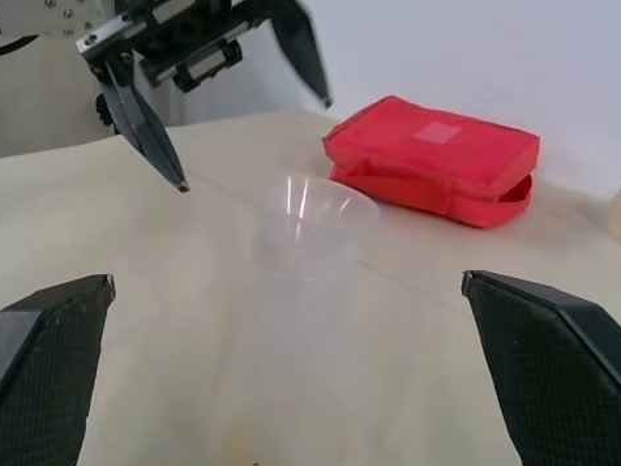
Operator: does the camera sit more than 0.1 m from the surface at x=35, y=336
Answer yes or no.
Robot: no
Operator: Between the surface at x=5, y=323 and the surface at x=127, y=95, what's closest to the camera? Use a full sentence.
Robot: Of the surface at x=5, y=323 and the surface at x=127, y=95, the camera is closer to the surface at x=5, y=323.
Operator: i need the depth for the surface at x=290, y=5
Use a full sentence.
Robot: The camera is separated from the surface at x=290, y=5 by 0.269 m.
Operator: Check whether the distance from the camera to the surface at x=81, y=28 exceeds 0.2 m. Answer yes or no.
Robot: yes
Operator: depth from camera for the surface at x=37, y=22
Use a full sentence.
Robot: The surface at x=37, y=22 is at a depth of 0.279 m.
Operator: Give me the direct distance from the surface at x=127, y=95 to the surface at x=5, y=323. Use a full sentence.
Robot: A straight line from the surface at x=127, y=95 to the surface at x=5, y=323 would be 0.226 m long.
Operator: If I'm looking through this camera, how far away is the surface at x=505, y=170? Use a full sentence.
Robot: The surface at x=505, y=170 sits 0.606 m from the camera.
